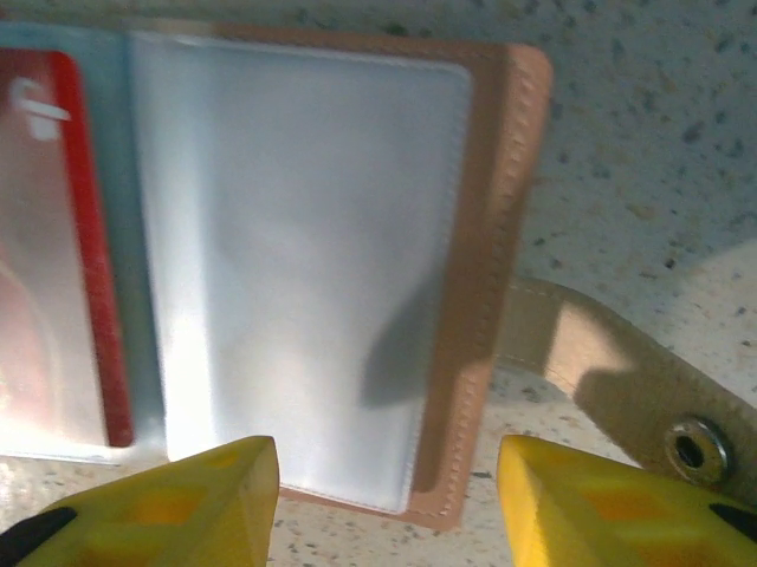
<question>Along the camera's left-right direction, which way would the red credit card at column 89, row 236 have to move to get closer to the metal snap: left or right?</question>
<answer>right</answer>
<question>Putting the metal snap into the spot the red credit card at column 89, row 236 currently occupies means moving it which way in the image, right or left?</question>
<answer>left</answer>
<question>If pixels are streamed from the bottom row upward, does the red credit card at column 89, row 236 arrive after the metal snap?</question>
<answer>yes</answer>
